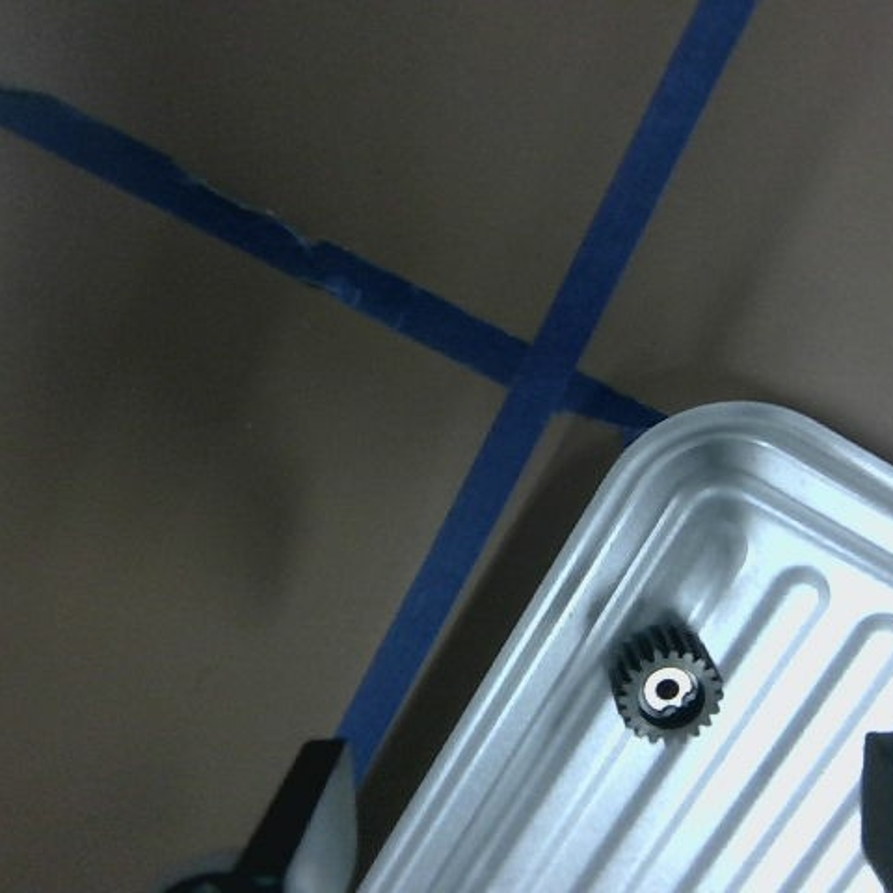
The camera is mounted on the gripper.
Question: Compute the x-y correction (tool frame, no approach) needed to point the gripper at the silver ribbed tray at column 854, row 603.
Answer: right: 0.054 meters / up: 0.023 meters

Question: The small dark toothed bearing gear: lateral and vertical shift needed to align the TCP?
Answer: right: 0.015 meters / up: 0.007 meters

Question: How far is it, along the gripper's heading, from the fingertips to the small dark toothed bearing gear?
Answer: approx. 0.015 meters

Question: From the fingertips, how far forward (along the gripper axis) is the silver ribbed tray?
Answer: approx. 0.021 meters

